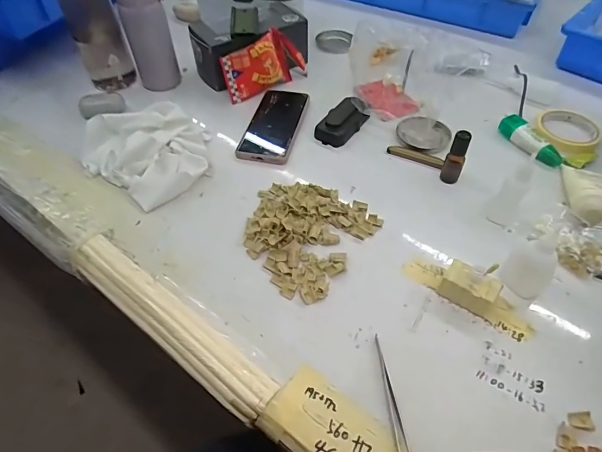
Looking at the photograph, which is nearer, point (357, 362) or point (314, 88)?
point (357, 362)

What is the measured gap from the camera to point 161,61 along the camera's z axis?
650mm

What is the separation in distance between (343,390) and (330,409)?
0.021m

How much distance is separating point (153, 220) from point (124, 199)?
4.8 centimetres

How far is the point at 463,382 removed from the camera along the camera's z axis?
14.47 inches

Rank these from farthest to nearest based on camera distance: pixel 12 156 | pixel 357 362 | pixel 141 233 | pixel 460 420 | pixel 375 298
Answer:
1. pixel 12 156
2. pixel 141 233
3. pixel 375 298
4. pixel 357 362
5. pixel 460 420

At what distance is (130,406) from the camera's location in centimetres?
111.6

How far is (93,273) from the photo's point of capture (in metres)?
0.454

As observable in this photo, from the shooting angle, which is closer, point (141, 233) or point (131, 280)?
point (131, 280)

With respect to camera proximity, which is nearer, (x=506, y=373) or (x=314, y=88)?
(x=506, y=373)

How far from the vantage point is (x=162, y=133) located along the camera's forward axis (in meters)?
0.568

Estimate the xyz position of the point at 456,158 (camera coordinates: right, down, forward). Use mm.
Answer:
(204, -89, 521)

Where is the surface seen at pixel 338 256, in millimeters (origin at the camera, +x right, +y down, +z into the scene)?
(44, 35, 456)

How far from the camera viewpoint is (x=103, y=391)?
3.677ft

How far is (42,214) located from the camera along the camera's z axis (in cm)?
50.3

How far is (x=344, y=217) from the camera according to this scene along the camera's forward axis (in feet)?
1.622

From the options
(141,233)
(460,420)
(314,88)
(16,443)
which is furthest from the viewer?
(16,443)

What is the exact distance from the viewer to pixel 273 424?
0.351 metres

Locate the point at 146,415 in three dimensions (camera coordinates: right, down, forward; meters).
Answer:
(-0.426, 0.523, 1.115)

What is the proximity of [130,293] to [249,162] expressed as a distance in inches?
9.32

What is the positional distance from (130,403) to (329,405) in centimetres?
96.7

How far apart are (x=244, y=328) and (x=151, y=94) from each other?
0.479 meters

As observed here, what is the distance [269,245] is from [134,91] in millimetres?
422
